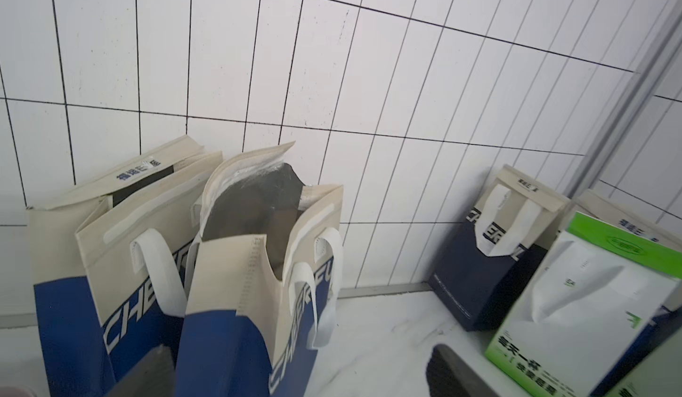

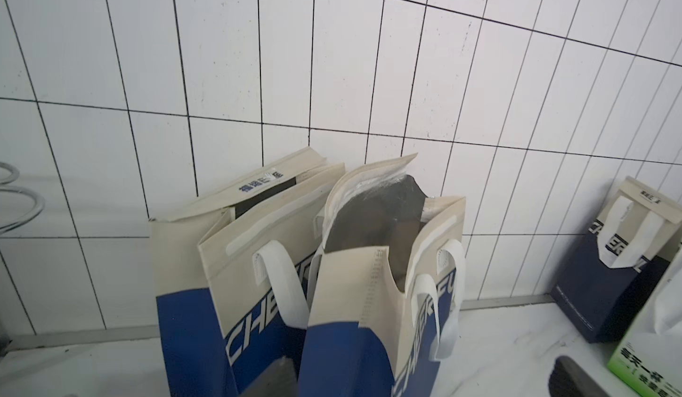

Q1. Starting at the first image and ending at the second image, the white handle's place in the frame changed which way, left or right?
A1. right

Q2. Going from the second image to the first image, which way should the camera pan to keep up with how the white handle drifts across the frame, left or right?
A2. left

